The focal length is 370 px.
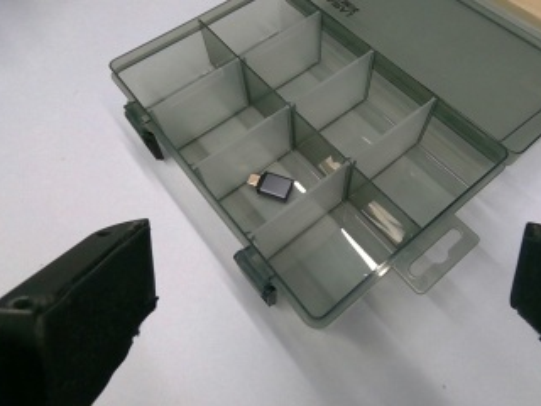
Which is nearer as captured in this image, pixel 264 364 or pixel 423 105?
pixel 264 364

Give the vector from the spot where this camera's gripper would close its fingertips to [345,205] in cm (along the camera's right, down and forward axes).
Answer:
(2.8, -0.5, 10.3)

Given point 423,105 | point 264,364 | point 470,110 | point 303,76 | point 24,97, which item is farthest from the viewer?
point 24,97

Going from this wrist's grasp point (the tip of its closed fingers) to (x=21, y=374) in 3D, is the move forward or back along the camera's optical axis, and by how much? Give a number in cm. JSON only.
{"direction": "back", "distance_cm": 5.4}

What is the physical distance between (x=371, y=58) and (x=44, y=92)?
239 millimetres

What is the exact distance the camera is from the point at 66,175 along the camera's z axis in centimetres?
24.8

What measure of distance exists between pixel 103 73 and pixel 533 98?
0.308 metres

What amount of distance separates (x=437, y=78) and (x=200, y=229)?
0.620 feet

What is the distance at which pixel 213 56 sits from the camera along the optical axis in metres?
0.257

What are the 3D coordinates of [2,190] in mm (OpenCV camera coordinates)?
(-173, -8, 249)

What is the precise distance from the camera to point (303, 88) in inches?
10.20

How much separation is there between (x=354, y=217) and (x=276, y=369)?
0.092 m

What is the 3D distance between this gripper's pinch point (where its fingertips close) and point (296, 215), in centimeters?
7.6

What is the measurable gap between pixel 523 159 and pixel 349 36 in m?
0.133

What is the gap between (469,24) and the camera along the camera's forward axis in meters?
0.267

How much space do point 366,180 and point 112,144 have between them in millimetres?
174

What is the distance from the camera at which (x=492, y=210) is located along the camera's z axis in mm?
206

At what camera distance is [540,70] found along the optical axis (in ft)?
0.789

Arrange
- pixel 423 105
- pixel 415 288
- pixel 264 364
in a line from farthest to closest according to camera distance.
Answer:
1. pixel 423 105
2. pixel 264 364
3. pixel 415 288

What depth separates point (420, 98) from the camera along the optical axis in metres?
0.205

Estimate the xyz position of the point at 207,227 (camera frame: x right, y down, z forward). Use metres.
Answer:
(-0.037, 0.015, 0.220)

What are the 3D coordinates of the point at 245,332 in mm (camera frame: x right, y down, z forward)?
(-12, 67, 191)

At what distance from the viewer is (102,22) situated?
0.316 metres

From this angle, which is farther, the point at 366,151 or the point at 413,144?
the point at 413,144

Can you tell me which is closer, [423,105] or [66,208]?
[423,105]

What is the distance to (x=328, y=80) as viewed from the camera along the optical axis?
206 mm

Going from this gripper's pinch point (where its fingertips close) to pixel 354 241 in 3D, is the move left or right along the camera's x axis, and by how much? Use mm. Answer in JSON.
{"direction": "right", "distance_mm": 31}
